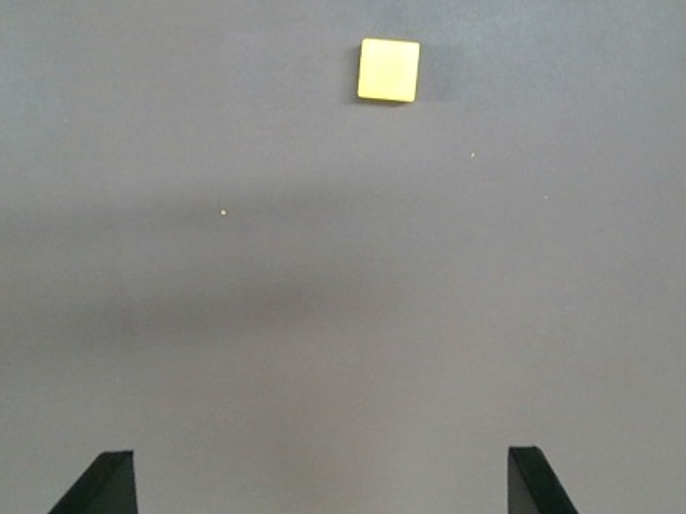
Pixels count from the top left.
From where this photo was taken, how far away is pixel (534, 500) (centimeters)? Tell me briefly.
Estimated at 12.5 cm.
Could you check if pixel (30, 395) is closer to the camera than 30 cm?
no
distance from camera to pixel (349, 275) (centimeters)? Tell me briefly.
It's roughly 62.7 cm from the lens.
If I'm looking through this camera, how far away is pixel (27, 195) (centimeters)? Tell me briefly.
It's 62.7 cm away.
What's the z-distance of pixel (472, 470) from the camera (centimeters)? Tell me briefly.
Estimated at 67.2 cm.
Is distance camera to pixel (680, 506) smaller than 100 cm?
yes
